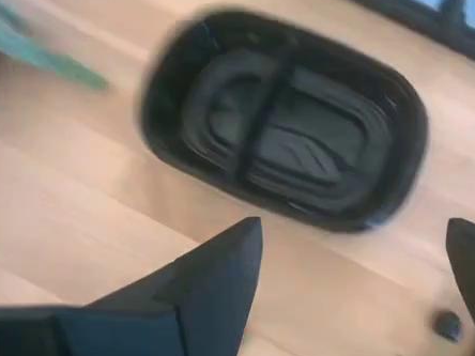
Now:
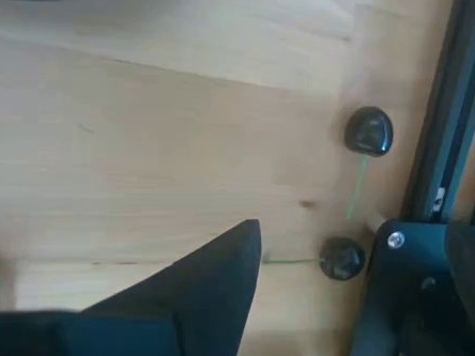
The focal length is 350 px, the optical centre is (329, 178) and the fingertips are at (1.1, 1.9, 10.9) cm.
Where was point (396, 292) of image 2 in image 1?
out of view
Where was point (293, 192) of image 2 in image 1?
[393, 347]
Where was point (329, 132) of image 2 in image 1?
[424, 319]
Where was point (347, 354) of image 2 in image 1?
out of view
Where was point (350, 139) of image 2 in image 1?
[436, 326]
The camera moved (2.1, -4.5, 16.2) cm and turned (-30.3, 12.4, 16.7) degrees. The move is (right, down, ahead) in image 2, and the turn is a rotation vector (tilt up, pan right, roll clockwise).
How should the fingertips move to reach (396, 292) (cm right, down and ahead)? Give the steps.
Same point in image 1: out of view, so can't triangulate
Estimated depth ≈ 19.7 cm
Right of the camera = (x - centre x) · depth / focal length = (396 - 329) · 19.7 / 350 = 3.8 cm
Down from the camera = (y - centre y) · depth / focal length = (292 - 178) · 19.7 / 350 = 6.4 cm
From the fingertips = (right, down, depth) - fingertips = (3.8, 6.4, 19.7) - (1.1, 1.9, 10.9) = (2.7, 4.5, 8.8) cm
Would the fingertips close on that exact spot? no
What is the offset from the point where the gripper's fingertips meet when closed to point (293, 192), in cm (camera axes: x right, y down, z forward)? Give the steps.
Same point in image 1: (393, 347)
Lens distortion: small
Corrected for the turn = (393, 347) rotated by (30.3, -12.4, -16.7) degrees = (329, 139)
Parallax in y = 139 - 192 = -53 px
Pixels from centre = 139 - 178 = -39 px
Depth = (focal length · move down - pixels from centre · move ahead) / parallax = (350 · (-4.5) - (-39) · 16.2) / (-53) = (-1575 - (-631.8)) / (-53) = -943.2 / (-53) = 17.8 cm
Right of the camera = (x - centre x) · depth / focal length = (293 - 329) · 17.8 / 350 = -1.8 cm
Down from the camera = (y - centre y) · depth / focal length = (192 - 178) · 17.8 / 350 = 0.7 cm
From the fingertips = (right, down, depth) - fingertips = (-1.8, 0.7, 17.8) - (1.1, 1.9, 10.9) = (-2.9, -1.2, 6.9) cm
Would the fingertips close on that exact spot? no
